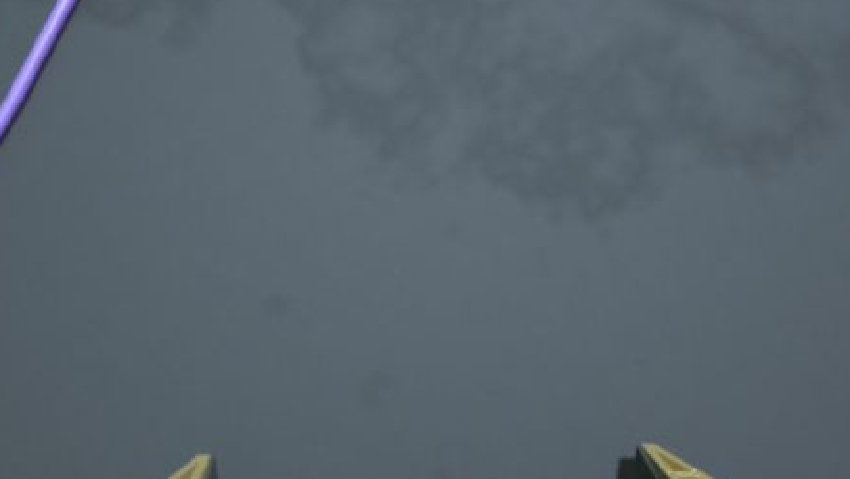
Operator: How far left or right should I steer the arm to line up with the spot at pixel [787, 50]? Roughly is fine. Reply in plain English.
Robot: Laterally, the spot at pixel [787, 50] lies away from the gripper tips by 8 cm to the right.
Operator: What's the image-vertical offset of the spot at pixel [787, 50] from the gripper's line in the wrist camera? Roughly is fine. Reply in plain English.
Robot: The up/down offset of the spot at pixel [787, 50] from the tool axis, in the tool frame, is 8 cm up.
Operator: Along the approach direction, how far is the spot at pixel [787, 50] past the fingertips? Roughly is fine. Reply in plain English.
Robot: The forward offset of the spot at pixel [787, 50] from the gripper's fingertips along the gripper's pointing direction is 5 cm.
